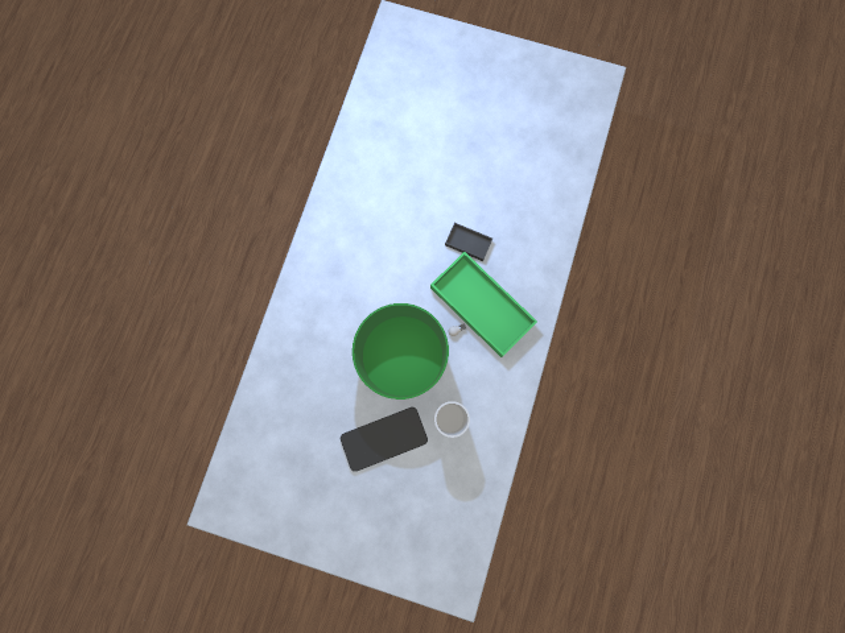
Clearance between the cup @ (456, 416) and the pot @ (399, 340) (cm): 3
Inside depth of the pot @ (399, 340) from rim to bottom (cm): 10
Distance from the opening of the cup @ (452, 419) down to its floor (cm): 9
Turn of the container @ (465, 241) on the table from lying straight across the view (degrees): 24
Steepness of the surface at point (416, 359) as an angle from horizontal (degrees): 0
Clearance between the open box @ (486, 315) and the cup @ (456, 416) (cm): 12
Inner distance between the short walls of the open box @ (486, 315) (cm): 18
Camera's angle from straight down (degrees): 10
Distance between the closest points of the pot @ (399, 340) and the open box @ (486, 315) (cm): 5
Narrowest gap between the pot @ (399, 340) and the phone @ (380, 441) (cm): 2
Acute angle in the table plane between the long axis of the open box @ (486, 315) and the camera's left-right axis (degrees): 45
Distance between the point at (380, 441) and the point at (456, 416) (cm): 15
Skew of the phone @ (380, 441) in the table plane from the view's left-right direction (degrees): 21
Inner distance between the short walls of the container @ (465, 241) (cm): 8
